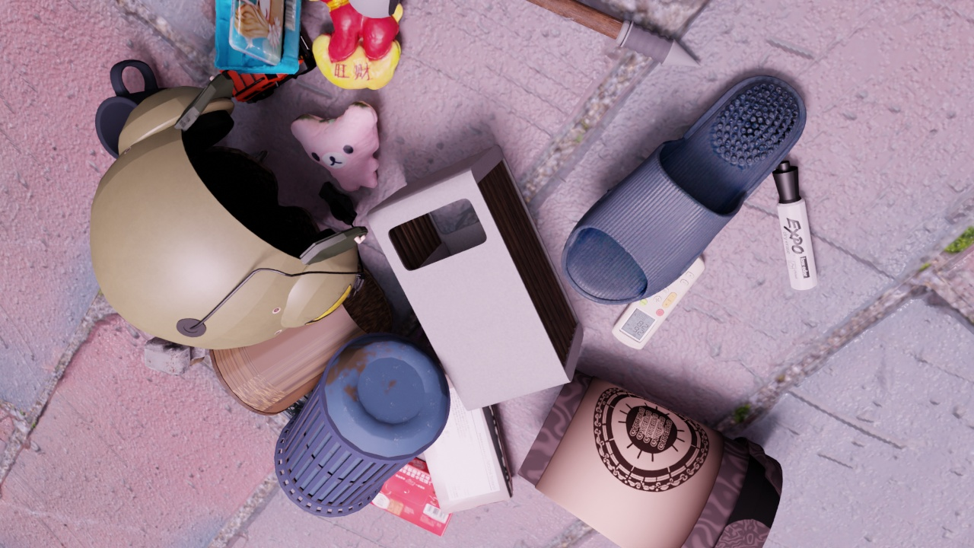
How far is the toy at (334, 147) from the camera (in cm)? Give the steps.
Opposite edges: (354, 102), (354, 191)
True size: about 9.4 cm
Apparent size = 191 - 102 = 89 px
Focal length: about 700 px
Distance from the camera = focal length * true size / apparent size = 700 * 9.4 / 89 = 73.9 cm
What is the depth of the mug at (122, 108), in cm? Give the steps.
Opposite edges: (147, 64), (99, 140)
True size: about 9.8 cm
Apparent size = sqrt((147 - 99)^2 + (140 - 64)^2) = 90 px
Distance from the camera = focal length * true size / apparent size = 700 * 9.8 / 90 = 76.2 cm
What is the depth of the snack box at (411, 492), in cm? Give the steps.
Opposite edges: (383, 484), (451, 516)
True size: about 9.7 cm
Apparent size = sqrt((451 - 383)^2 + (516 - 484)^2) = 75 px
Distance from the camera = focal length * true size / apparent size = 700 * 9.7 / 75 = 90.5 cm
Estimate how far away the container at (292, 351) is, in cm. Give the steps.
Opposite edges: (227, 390), (390, 305)
True size: about 20.9 cm
Apparent size = sqrt((390 - 227)^2 + (390 - 305)^2) = 184 px
Distance from the camera = focal length * true size / apparent size = 700 * 20.9 / 184 = 79.5 cm
